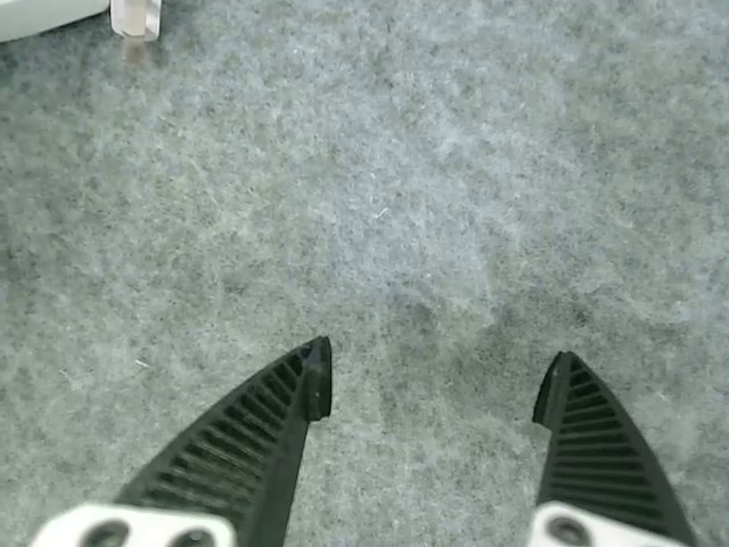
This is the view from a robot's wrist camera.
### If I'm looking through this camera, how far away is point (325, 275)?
172 millimeters

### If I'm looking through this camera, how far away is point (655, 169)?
181 millimeters

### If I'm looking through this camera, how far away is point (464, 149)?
180 millimeters

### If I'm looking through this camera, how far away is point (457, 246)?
175 millimeters

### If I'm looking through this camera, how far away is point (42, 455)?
162 millimeters

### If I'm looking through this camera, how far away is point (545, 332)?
171 millimeters

